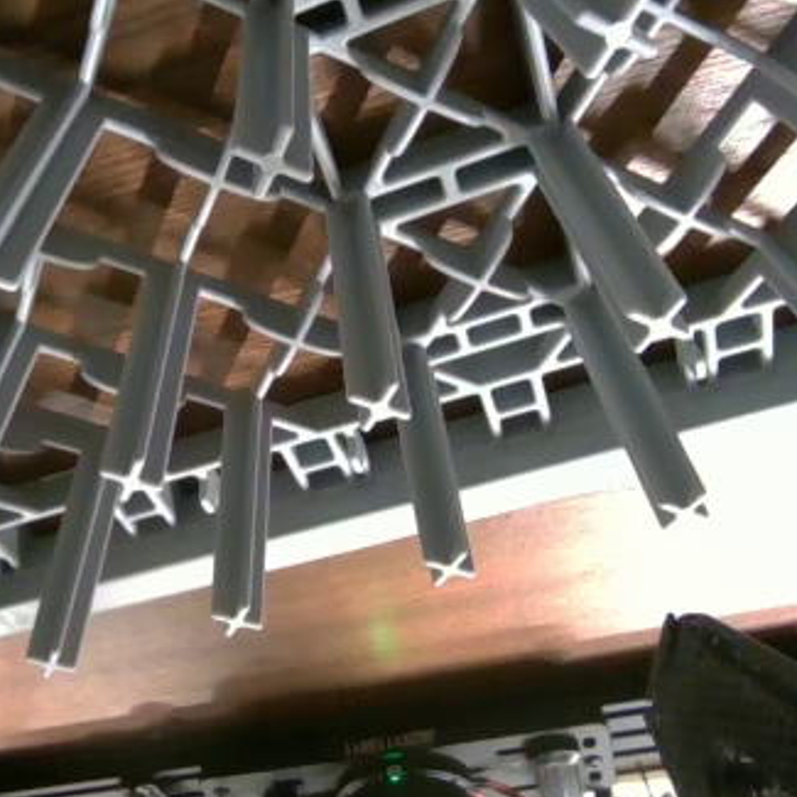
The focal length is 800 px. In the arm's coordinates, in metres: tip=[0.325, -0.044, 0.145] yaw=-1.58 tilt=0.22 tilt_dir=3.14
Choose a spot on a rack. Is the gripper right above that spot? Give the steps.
Rack: at (239, 413)
Where the gripper would land: (284, 174)
Error right in the image ≈ -0.013 m
Error up in the image ≈ -0.076 m
Image right, in the arm's axes = (cos(yaw), sin(yaw)) = (cos(-1.58), sin(-1.58)) = (-0.009, -1.000)
Image up, in the arm's axes = (-sin(yaw), cos(yaw)) = (1.000, -0.009)
Move = error right · image right + error up · image up = -0.013 · (-0.009, -1.000) + (-0.076) · (1.000, -0.009) = (-0.076, 0.014) m
Goal = tip + move = (0.325, -0.044) + (-0.076, 0.014) = (0.249, -0.030) m
Length of the move = √((-0.076)² + 0.014²) = 0.077 m
Lined up (within 0.02 m)? 0.077 ≥ 0.02, so no
